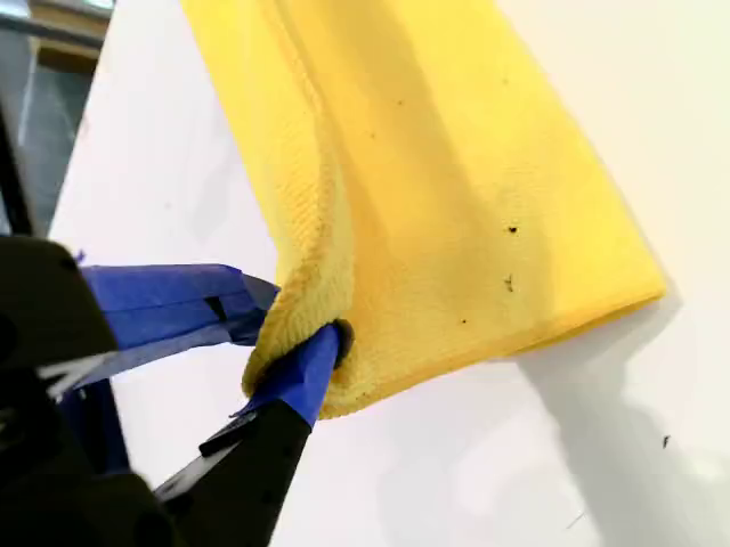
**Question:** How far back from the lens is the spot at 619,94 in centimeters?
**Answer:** The camera is 19.8 centimetres from the spot at 619,94.

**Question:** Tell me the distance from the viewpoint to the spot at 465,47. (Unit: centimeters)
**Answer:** It's about 22.6 centimetres away.

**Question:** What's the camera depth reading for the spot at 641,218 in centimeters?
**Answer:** 19.3 centimetres or so.

